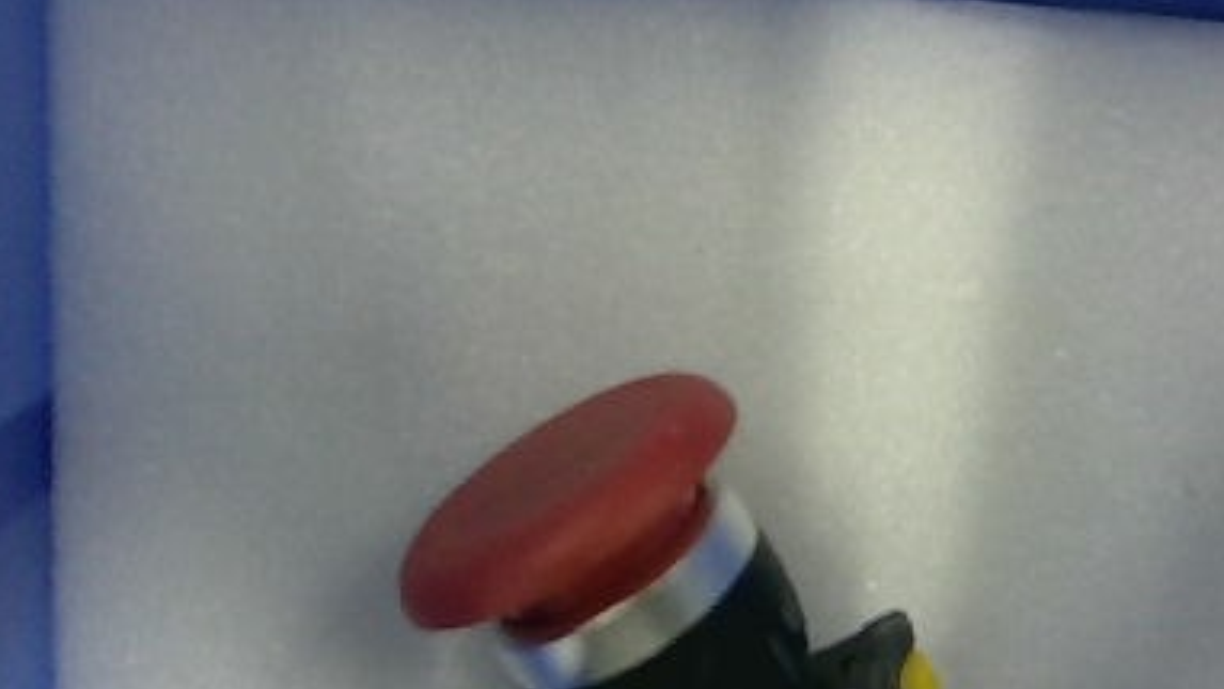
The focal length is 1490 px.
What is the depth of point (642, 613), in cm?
14.5
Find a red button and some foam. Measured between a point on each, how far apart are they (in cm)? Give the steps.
Red button: pixel (594, 504), depth ≈ 14.4 cm
Foam: pixel (1119, 331), depth ≈ 17.1 cm
Difference across the image ≈ 6.1 cm
Depth difference = 17.1 − 14.4 = 2.7 cm
Distance = √(difference across the image² + depth difference²) = √(6.1² + 2.7²) = 6.7 cm
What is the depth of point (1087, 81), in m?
0.17
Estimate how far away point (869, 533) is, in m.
0.17
